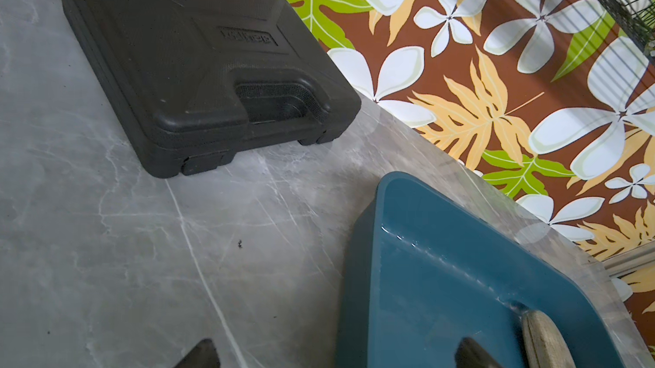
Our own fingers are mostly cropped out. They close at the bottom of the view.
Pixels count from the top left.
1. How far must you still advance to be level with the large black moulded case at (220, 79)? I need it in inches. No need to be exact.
7 in
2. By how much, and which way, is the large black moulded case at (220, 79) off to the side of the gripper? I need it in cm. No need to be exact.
9 cm left
